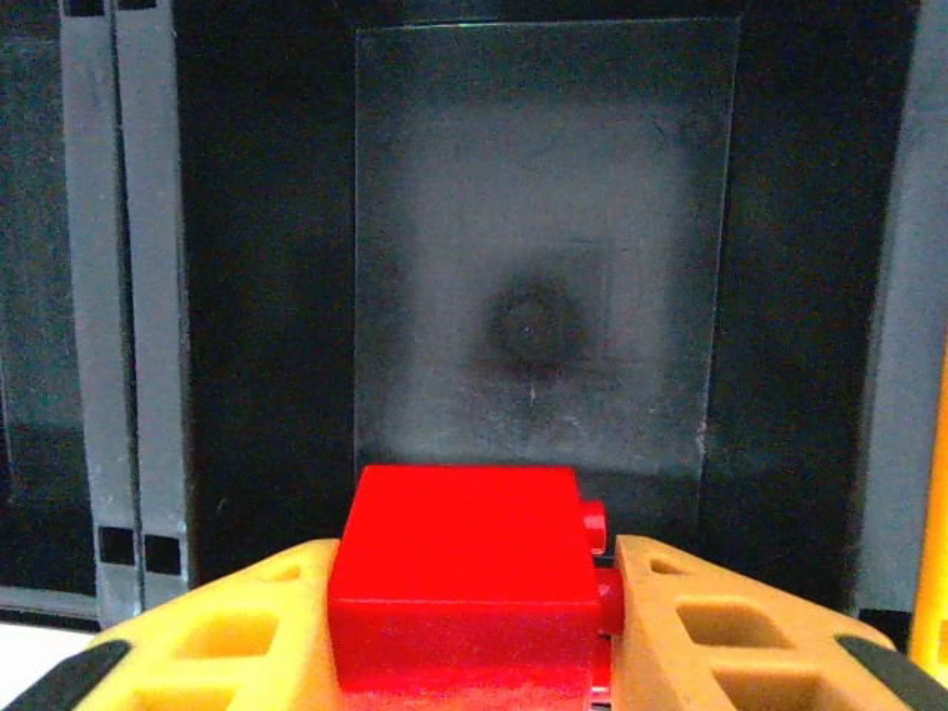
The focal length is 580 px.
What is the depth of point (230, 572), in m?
0.107
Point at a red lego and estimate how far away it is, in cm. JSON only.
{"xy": [456, 571], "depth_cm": 7.7}
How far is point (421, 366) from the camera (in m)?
0.163
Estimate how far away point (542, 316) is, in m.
0.156
